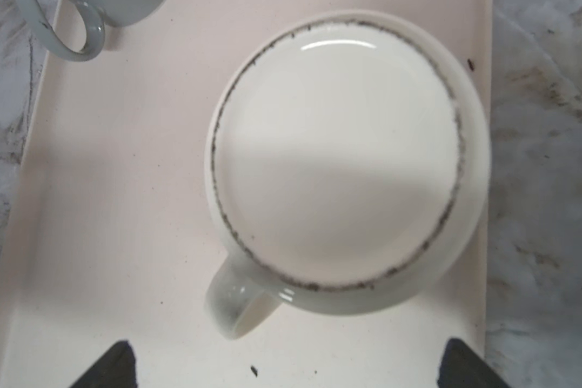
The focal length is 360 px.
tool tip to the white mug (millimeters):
50
